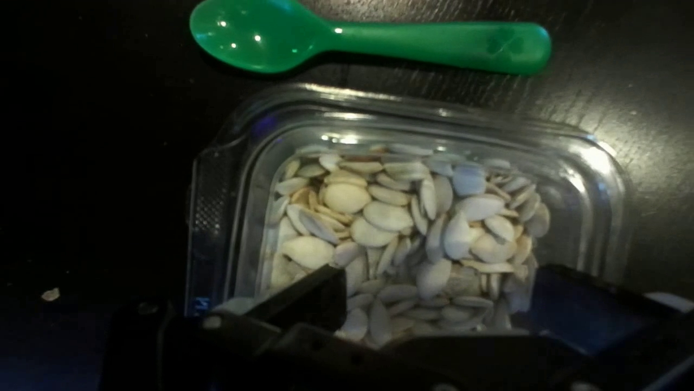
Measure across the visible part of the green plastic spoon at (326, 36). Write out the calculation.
Physical size ≈ 16.1 cm
Opposite edges: (192, 36), (550, 38)
Apparent size = √((550 - 192)² + (38 - 36)²) = 358 px
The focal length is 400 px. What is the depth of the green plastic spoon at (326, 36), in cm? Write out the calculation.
Distance = focal length × physical size / apparent size = 400 × 16.1 / 358 = 18.0 cm
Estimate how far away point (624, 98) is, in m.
0.20
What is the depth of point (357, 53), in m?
0.19
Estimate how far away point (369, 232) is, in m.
0.17
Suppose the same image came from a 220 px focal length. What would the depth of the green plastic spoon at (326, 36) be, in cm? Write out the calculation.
Distance = focal length × physical size / apparent size = 220 × 16.1 / 358 = 9.9 cm
